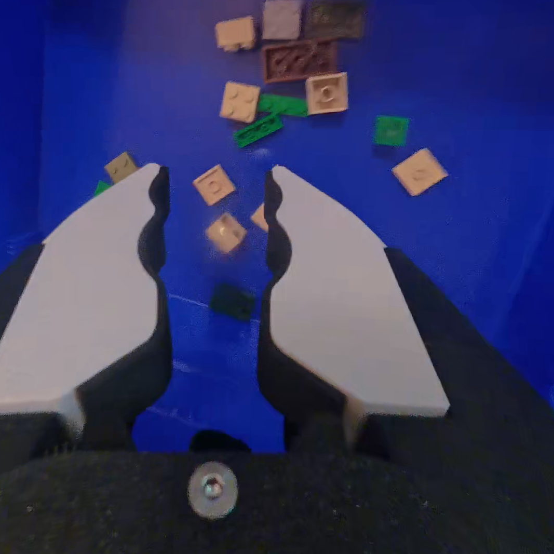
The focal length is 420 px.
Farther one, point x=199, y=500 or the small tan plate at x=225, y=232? The small tan plate at x=225, y=232.
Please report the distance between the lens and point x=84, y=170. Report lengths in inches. 8.8 in.
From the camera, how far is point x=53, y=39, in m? 0.194 m.
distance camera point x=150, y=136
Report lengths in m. 0.210 m.
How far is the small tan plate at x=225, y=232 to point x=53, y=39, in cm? 14.2 cm.
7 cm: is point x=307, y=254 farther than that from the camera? Yes.
